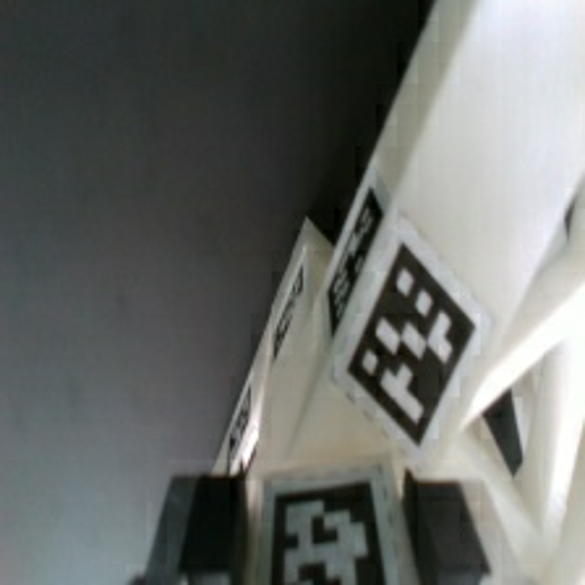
What's the z-distance of the point at <202, 50> from the camera? Answer in a sentence.
Seen from the camera, the point at <202, 50> lies at a depth of 6.9 inches.
Quick one: depth of the point at <568, 168>? Answer in a sentence.
The range from the camera to the point at <568, 168> is 3.3 inches.
What's the depth to the point at <58, 317>? Answer in a sentence.
From the lens, the point at <58, 317> is about 7.8 inches away.
What's the depth of the point at <220, 450> in this frame? Answer in a sentence.
Measured from the camera, the point at <220, 450> is 8.2 inches away.
Please report the distance between the lens and the point at <113, 280>. Answer in a sentence.
From where the picture was taken, the point at <113, 280> is about 7.6 inches away.
